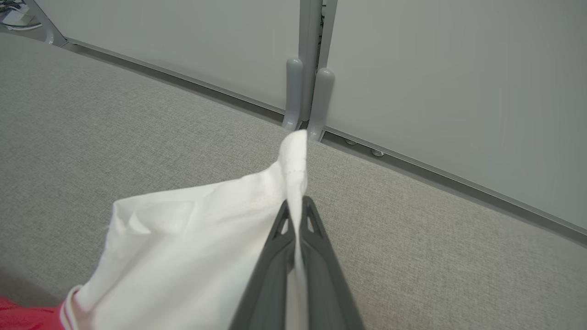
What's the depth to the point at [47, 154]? 8.2 inches.
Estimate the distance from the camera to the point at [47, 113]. 9.6 inches.
